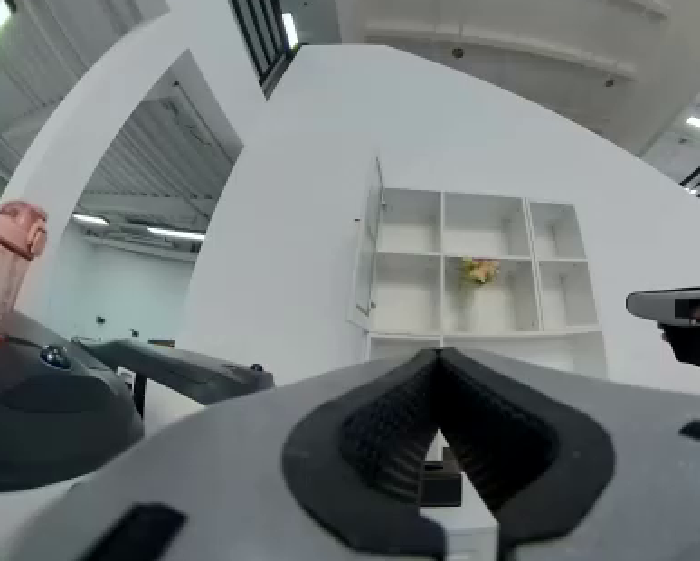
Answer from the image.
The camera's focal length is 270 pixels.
Give me the depth of point column 194, row 332. Looks like 4.8 feet.
From the viewpoint of this shot, is point column 192, row 147 under 3 feet away? Write 1 for yes and 0 for no. 0
How far does the camera sit from point column 451, row 73? It's about 5.6 feet away.
